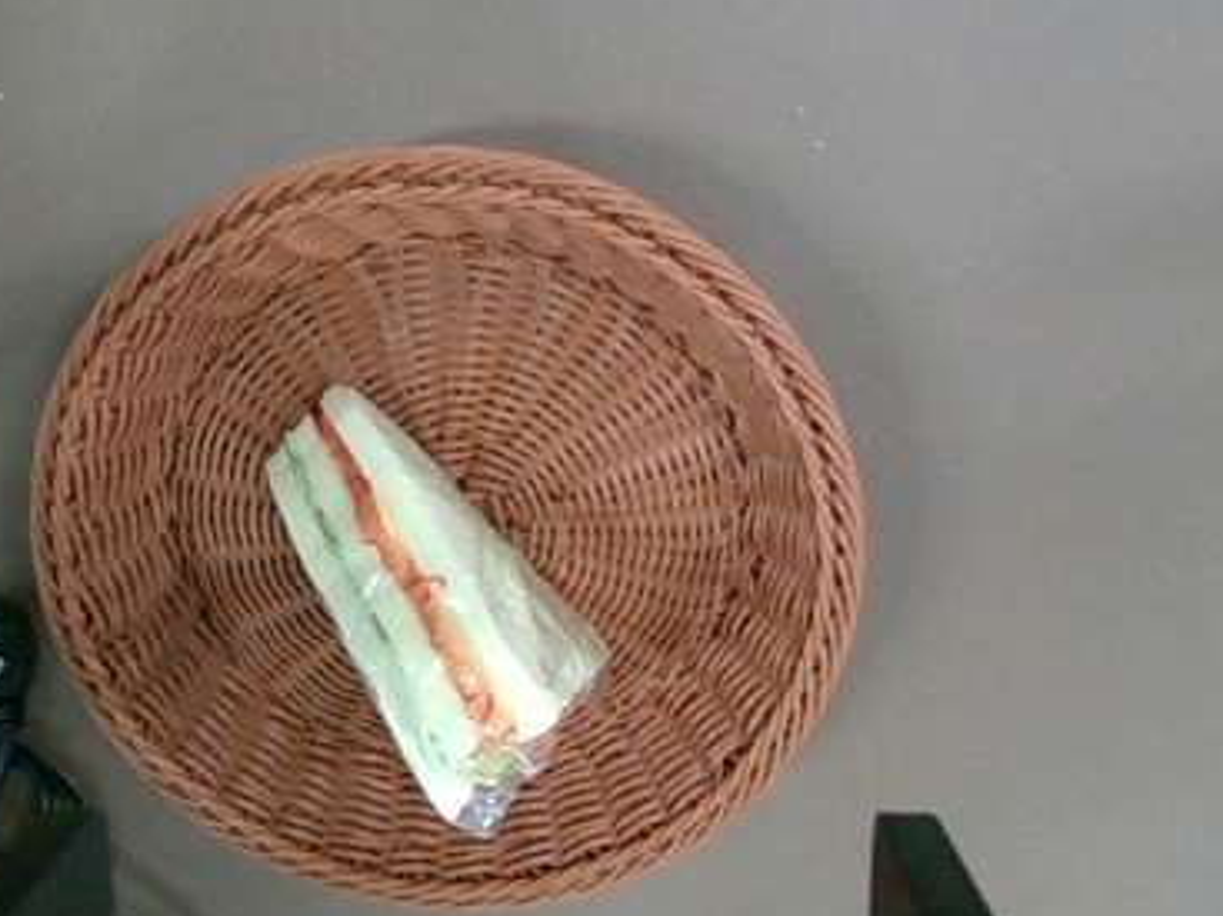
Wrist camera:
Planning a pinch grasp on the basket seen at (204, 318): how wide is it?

29.0 centimetres.

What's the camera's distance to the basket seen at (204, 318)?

45.2 centimetres.

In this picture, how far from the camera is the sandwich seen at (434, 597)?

41.8 centimetres.

